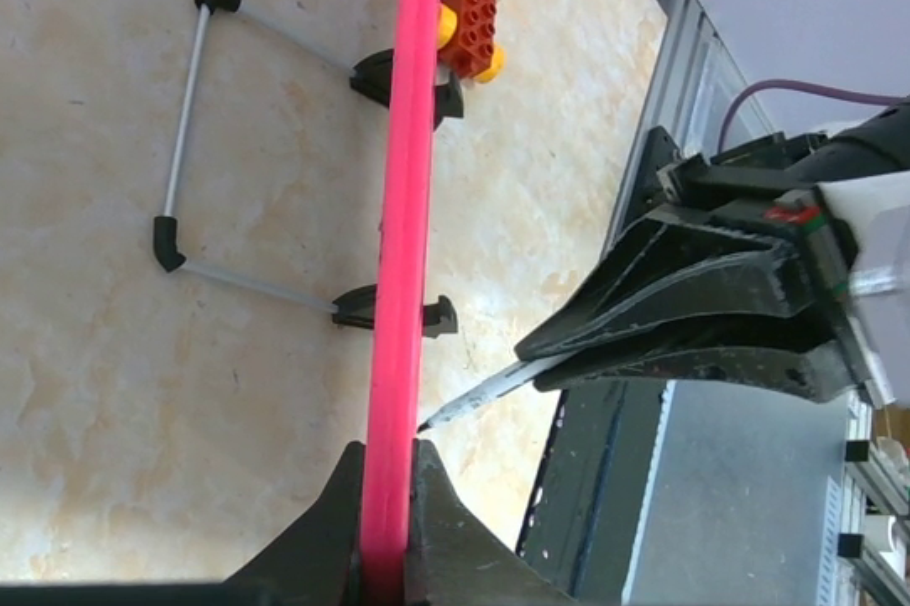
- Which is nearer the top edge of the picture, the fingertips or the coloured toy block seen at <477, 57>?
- the coloured toy block seen at <477, 57>
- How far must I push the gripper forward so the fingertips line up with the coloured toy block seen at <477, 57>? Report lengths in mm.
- 379 millimetres
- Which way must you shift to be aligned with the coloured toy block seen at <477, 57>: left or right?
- right
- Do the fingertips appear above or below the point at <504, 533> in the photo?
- above
